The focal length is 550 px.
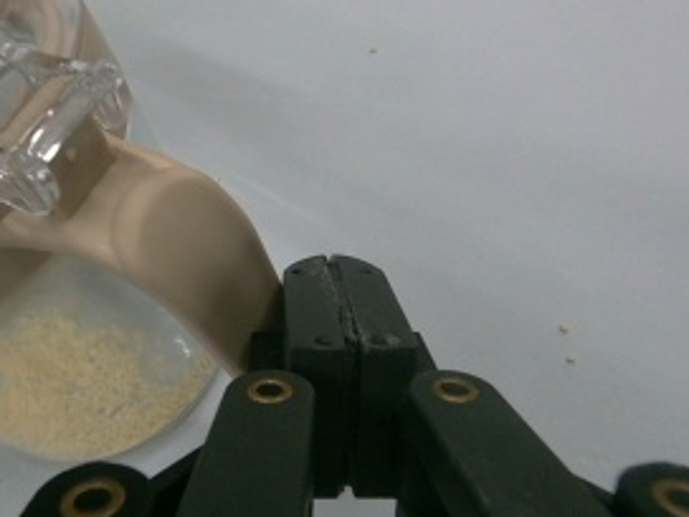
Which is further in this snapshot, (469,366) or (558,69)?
(558,69)

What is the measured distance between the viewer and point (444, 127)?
0.19 m

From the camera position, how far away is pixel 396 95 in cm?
20.0

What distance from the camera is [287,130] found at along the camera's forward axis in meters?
0.20

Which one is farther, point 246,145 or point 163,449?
point 246,145

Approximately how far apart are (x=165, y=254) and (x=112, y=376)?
9.9cm

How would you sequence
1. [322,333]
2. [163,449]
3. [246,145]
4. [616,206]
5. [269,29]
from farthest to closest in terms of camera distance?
[269,29] > [246,145] > [616,206] > [163,449] > [322,333]

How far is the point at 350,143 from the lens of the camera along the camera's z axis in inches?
7.50

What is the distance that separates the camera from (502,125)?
18.7cm

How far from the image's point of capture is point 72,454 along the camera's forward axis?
138 millimetres

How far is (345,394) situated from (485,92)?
5.96 inches

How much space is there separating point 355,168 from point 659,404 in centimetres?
10.6

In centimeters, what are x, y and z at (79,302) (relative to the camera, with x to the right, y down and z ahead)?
(-8.2, 1.4, 16.2)

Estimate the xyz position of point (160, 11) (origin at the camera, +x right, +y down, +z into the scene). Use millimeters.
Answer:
(-84, -113, 247)

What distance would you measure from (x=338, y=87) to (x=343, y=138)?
2.6cm

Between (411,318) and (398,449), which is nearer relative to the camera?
(398,449)

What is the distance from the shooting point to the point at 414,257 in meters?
0.16

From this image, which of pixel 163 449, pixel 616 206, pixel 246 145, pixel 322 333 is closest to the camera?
pixel 322 333

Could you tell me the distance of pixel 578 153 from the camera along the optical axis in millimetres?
178

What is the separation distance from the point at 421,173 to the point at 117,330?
0.11m

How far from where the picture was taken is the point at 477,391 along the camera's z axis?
0.232 ft

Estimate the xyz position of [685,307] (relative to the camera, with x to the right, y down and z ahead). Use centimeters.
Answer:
(8.5, 1.3, 14.8)
